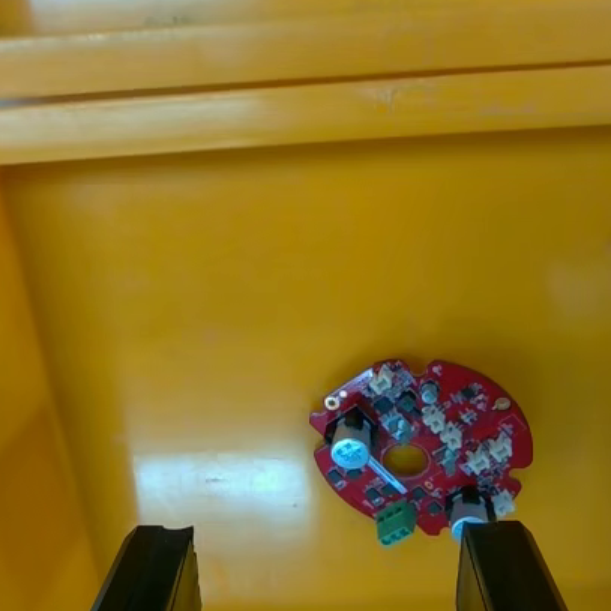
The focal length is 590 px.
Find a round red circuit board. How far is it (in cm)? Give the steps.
Pixel: (419, 451)
Edges: (320, 447), (532, 447)
Apparent span = 532 - 320 = 212 px
Physical span: about 8.9 cm
Depth = focal length * physical span / apparent span = 590 * 8.9 / 212 = 24.8 cm
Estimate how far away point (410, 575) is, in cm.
28.5
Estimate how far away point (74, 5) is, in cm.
20.6
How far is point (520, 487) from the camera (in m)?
0.255
